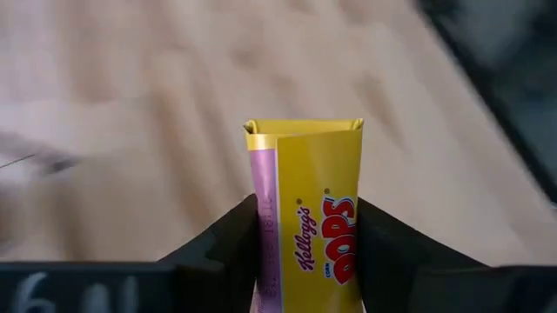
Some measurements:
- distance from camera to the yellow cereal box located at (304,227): 8 cm
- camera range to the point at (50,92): 38 cm
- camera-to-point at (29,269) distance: 3 cm
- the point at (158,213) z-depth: 34 cm
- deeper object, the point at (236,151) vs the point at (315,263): the point at (236,151)
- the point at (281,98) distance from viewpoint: 37 cm
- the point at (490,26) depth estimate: 38 cm
